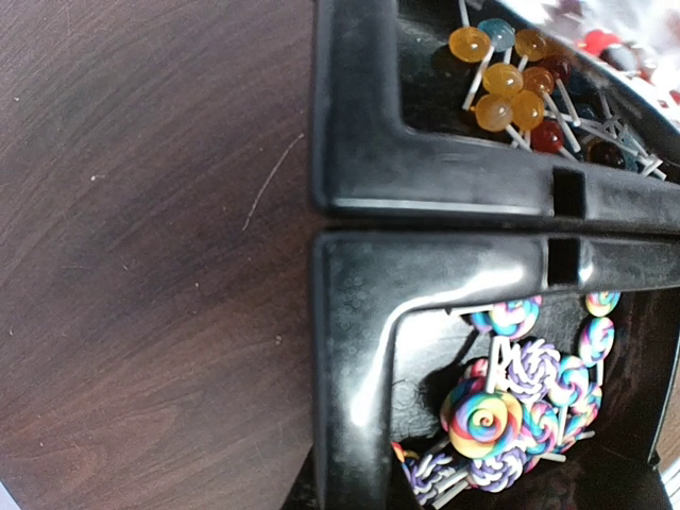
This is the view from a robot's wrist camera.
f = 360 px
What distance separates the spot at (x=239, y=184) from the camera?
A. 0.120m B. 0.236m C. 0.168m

C

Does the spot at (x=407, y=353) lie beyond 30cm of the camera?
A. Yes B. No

B

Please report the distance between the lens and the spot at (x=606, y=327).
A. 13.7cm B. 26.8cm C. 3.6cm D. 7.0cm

A

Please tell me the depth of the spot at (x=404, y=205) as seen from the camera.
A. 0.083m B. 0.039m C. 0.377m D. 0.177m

B

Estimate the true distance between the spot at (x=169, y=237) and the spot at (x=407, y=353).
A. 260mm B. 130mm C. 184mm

B

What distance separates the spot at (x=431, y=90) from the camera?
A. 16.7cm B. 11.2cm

B

